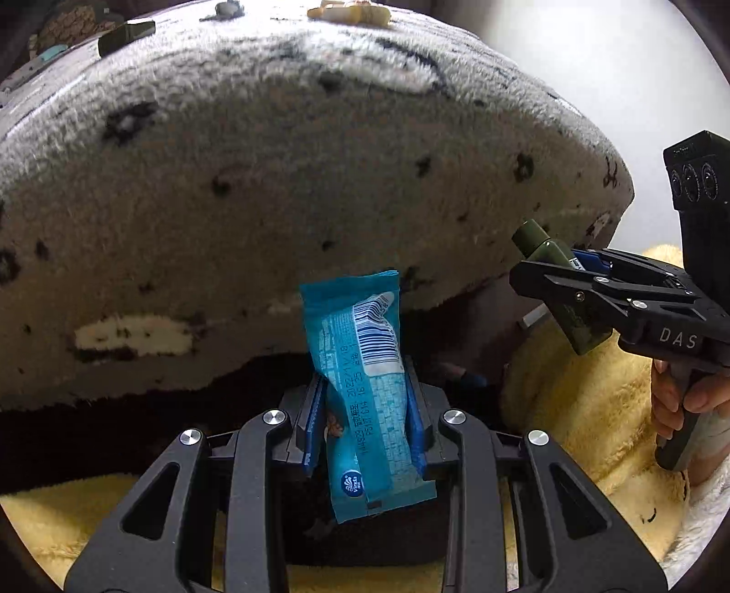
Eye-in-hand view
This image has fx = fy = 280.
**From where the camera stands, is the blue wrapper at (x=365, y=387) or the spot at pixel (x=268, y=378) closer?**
The blue wrapper at (x=365, y=387).

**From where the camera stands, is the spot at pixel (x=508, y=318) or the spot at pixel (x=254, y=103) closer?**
The spot at pixel (x=254, y=103).

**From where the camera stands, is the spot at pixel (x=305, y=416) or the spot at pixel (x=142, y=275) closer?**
The spot at pixel (x=305, y=416).

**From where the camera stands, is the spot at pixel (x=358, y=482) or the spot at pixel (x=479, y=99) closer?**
The spot at pixel (x=358, y=482).

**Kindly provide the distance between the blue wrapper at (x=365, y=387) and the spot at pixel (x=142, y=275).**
Roughly 11.2 cm.

